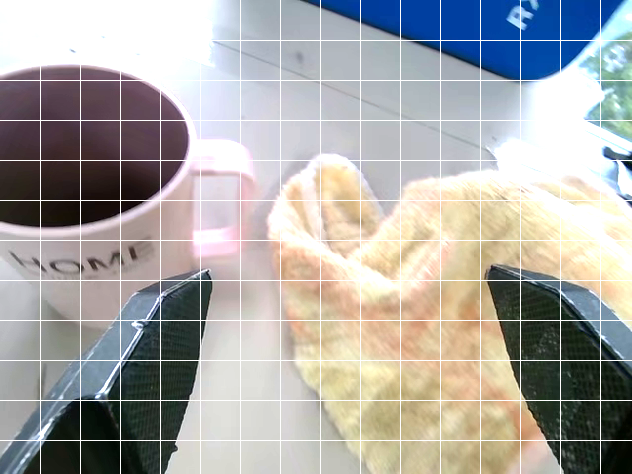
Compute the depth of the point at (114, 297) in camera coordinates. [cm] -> The depth is 15.9 cm.
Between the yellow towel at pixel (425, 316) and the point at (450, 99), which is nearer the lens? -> The closer one is the yellow towel at pixel (425, 316).
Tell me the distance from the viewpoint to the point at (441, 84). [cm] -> It's 35.9 cm away.
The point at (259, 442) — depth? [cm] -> About 17.8 cm from the camera.
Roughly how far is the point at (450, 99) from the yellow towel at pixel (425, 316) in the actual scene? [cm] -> Approximately 24.8 cm.
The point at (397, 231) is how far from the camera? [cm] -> 19.0 cm or so.
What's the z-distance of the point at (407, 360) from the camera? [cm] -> Roughly 18.0 cm from the viewpoint.
